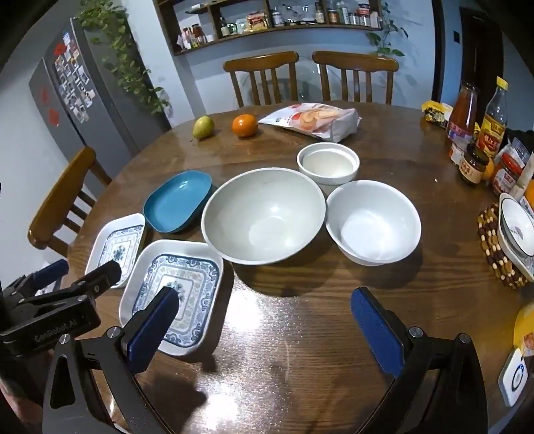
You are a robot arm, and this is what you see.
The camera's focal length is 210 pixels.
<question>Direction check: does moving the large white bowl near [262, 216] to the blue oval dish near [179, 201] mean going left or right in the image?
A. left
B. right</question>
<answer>A</answer>
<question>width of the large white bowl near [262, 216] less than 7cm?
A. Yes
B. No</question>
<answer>B</answer>
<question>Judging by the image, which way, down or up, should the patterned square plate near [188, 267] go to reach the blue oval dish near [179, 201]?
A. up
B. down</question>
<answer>A</answer>
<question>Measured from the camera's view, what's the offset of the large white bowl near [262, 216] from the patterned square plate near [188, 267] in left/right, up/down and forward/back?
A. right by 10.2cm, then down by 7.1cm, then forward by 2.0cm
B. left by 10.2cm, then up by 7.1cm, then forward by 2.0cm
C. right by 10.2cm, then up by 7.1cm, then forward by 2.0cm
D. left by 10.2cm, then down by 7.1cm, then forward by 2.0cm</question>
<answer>C</answer>
